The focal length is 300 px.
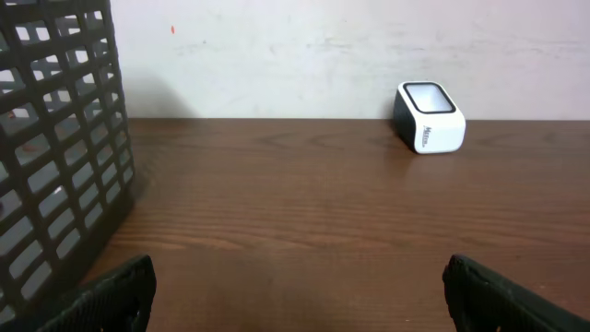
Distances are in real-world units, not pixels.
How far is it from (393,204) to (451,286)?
30.6 cm

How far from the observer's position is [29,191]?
20.0 centimetres

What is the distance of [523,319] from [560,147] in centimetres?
63.4

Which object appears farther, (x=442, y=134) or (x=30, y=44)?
(x=442, y=134)

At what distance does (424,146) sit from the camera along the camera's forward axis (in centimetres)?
49.0

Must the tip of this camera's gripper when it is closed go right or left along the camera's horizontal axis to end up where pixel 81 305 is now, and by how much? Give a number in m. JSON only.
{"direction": "left", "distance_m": 0.048}

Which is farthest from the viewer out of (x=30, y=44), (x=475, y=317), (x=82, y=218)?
(x=82, y=218)

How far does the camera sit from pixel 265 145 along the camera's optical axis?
1.692 feet

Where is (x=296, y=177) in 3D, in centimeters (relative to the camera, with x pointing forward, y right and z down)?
(43.3, -0.1, 1.6)

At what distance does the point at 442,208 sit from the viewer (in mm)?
377

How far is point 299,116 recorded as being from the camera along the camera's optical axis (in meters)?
0.62

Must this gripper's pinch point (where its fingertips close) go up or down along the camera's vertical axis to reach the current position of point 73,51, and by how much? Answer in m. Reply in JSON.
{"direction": "up", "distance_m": 0.125}

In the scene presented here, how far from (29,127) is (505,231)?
0.46 m

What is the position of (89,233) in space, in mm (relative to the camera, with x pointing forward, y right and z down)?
(278, -194, 63)

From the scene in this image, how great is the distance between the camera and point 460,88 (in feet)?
1.95

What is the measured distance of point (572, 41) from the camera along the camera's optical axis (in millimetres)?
554

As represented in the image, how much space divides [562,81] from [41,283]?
2.797 ft

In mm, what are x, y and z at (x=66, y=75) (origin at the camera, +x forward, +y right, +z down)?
(228, -177, -70)

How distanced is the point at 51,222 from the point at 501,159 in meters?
0.59

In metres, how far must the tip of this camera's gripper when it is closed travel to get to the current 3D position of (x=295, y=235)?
0.24

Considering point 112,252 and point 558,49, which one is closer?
point 112,252

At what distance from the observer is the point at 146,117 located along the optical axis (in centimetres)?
61.4

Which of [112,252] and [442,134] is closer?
[112,252]

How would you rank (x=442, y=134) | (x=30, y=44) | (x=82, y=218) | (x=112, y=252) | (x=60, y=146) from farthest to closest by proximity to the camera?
(x=442, y=134) → (x=112, y=252) → (x=82, y=218) → (x=60, y=146) → (x=30, y=44)

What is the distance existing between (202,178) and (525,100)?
2.133 feet

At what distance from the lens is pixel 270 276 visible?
289 mm

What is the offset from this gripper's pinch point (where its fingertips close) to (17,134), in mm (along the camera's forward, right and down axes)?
(92, -176, -54)
